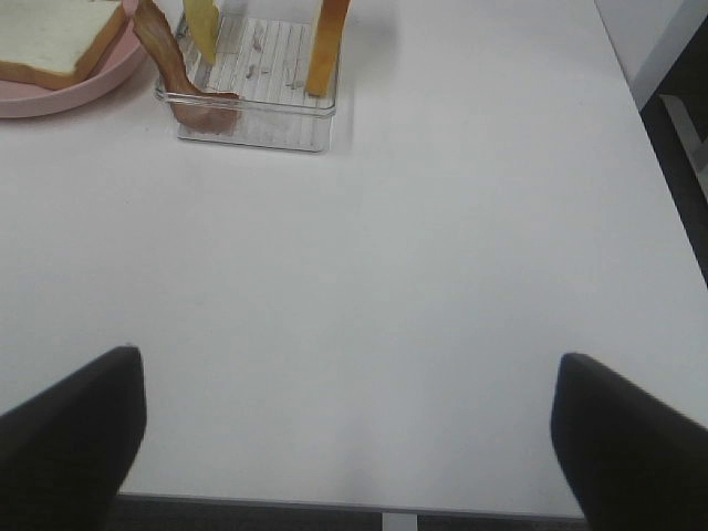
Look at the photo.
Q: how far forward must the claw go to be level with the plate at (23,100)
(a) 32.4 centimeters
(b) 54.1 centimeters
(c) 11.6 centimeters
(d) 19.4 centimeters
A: (a) 32.4 centimeters
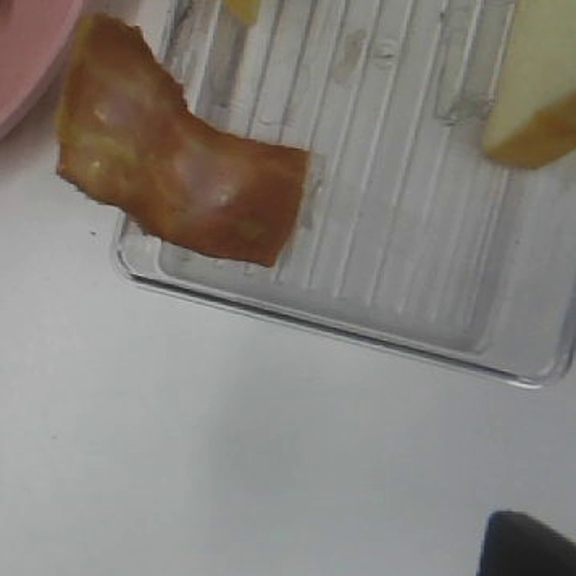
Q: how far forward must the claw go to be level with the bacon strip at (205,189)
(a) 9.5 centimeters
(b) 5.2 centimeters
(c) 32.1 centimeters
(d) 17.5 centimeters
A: (d) 17.5 centimeters
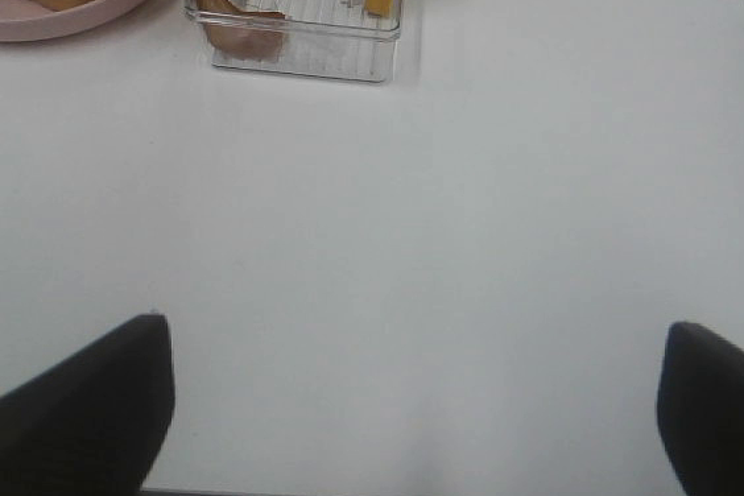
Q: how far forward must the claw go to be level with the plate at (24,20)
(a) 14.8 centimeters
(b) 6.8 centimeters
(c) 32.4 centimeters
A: (c) 32.4 centimeters
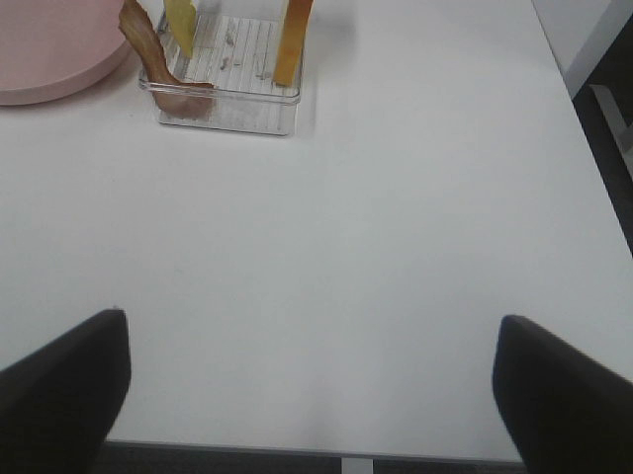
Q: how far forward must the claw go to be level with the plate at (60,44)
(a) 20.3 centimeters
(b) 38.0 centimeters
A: (b) 38.0 centimeters
